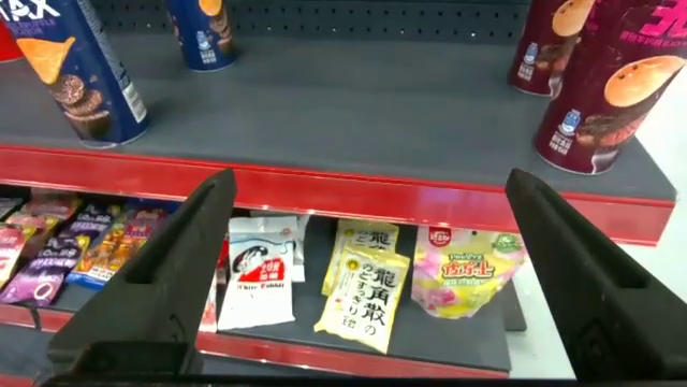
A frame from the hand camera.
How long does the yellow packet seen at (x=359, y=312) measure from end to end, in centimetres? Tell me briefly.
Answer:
close to 18.2 cm
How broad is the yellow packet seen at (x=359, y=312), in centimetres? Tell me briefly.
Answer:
12.2 cm or so.
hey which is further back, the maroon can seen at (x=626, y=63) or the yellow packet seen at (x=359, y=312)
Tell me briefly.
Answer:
the yellow packet
